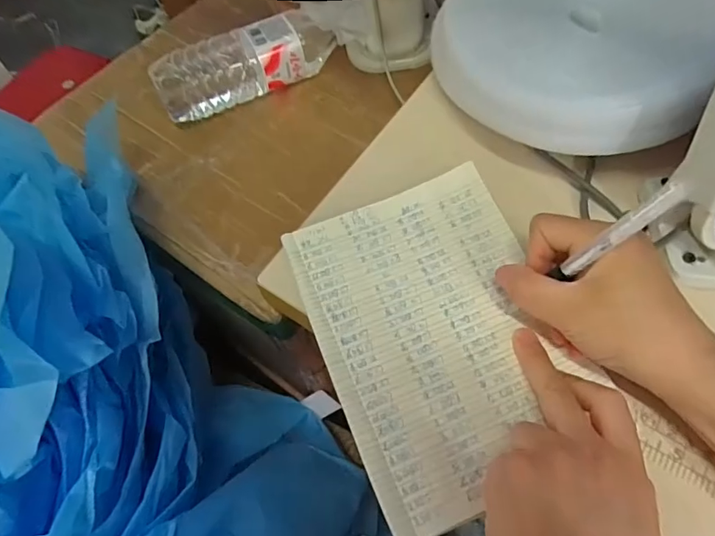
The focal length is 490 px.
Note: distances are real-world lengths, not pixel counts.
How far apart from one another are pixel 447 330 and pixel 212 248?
0.759ft

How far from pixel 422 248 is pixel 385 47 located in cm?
29.8

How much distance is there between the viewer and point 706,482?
0.269m

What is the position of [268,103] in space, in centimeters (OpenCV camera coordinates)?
(-9.9, -18.3, 53.7)

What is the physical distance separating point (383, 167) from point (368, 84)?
0.663ft

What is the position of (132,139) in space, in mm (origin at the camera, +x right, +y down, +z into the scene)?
(-241, -138, 520)

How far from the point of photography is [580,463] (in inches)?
8.99

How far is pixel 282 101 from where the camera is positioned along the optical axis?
0.538m

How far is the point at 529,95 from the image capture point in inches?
13.15

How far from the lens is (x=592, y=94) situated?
318 millimetres

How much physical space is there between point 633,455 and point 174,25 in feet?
2.198

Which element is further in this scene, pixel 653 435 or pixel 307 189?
pixel 307 189

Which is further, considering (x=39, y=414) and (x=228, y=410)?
(x=228, y=410)

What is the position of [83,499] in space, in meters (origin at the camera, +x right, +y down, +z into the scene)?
(-0.172, 0.145, 0.308)

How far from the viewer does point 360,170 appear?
38.4 cm

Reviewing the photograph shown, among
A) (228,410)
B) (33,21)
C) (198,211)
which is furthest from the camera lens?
(33,21)

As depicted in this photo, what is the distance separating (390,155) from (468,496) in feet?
0.820

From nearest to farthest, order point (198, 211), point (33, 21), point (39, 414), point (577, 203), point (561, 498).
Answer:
1. point (561, 498)
2. point (39, 414)
3. point (577, 203)
4. point (198, 211)
5. point (33, 21)

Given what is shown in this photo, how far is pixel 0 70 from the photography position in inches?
33.41

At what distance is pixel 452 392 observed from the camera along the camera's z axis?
29.8 centimetres

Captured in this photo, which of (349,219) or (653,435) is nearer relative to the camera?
(653,435)

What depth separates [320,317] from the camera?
319 millimetres

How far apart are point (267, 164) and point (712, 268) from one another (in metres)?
0.377
